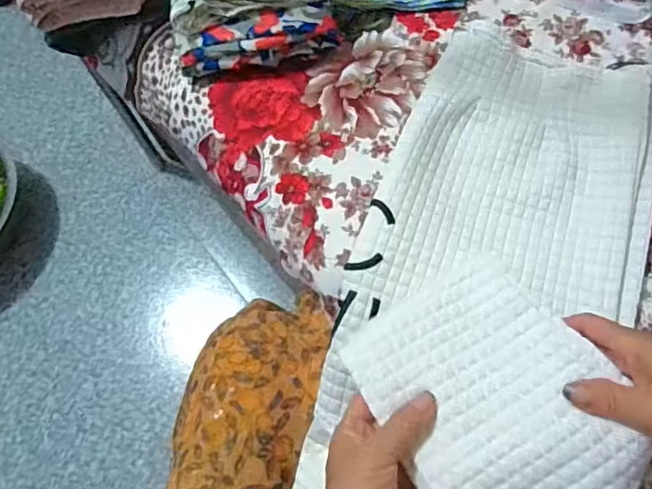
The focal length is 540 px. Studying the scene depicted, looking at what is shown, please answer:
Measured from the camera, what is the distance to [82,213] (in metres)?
1.02

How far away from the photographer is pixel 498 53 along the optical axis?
491 mm

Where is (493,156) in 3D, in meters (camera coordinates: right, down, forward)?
(0.156, -0.083, 0.476)

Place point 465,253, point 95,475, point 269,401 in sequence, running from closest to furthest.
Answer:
point 465,253 → point 269,401 → point 95,475

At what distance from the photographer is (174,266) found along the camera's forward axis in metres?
0.98

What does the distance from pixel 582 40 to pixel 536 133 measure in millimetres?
134

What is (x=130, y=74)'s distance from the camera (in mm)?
601

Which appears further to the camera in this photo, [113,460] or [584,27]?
[113,460]

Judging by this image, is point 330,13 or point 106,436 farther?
point 106,436

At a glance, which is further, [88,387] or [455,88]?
[88,387]

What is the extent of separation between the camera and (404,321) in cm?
40.7

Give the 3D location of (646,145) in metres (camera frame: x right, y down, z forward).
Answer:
(0.287, -0.090, 0.449)

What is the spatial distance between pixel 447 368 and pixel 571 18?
15.51 inches

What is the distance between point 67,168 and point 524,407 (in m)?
0.97

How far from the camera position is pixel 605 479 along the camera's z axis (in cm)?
35.1

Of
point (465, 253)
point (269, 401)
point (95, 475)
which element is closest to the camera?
point (465, 253)

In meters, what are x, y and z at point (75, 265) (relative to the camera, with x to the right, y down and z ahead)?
(-0.429, 0.027, 0.988)

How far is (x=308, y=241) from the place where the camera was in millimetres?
478

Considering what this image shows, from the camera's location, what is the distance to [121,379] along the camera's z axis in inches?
36.27

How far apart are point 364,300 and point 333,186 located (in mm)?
109

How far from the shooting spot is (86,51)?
604 millimetres

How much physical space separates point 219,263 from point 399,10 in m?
0.58

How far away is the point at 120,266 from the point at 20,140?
1.128 ft
